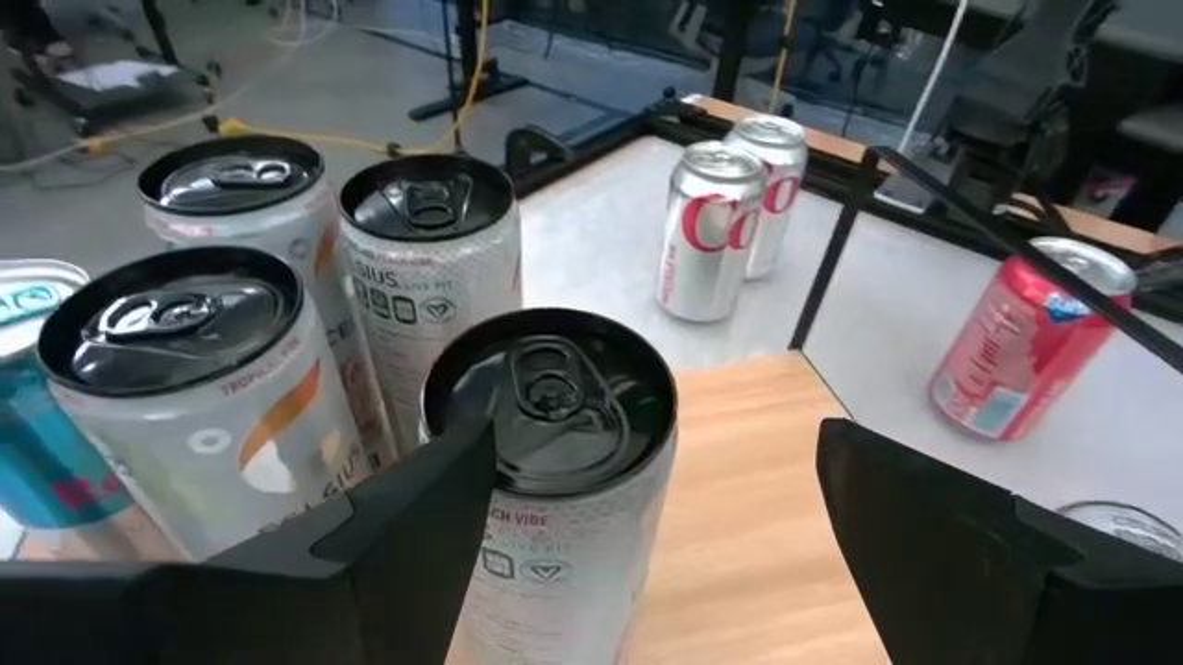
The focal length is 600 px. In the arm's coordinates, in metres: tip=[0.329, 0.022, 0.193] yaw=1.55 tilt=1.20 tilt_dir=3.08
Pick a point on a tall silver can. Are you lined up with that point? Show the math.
Tall silver can: pixel (429, 204)
Where the gripper would land if it went straight down: (646, 467)
Error right in the image ≈ -0.061 m
Error up in the image ≈ 0.096 m
Image right, in the arm's axes = (cos(yaw), sin(yaw)) = (cos(1.55), sin(1.55)) = (0.021, 1.000)
Image up, in the arm's axes = (-sin(yaw), cos(yaw)) = (-1.000, 0.021)
Move = error right × image right + error up × image up = -0.061 × (0.021, 1.000) + 0.096 × (-1.000, 0.021) = (-0.097, -0.059) m
Target = tip + move = (0.329, 0.022) + (-0.097, -0.059) = (0.232, -0.037) m
Length of the move = √((-0.097)² + (-0.059)²) = 0.114 m
Lined up (within 0.02 m)? 0.114 ≥ 0.02, so no
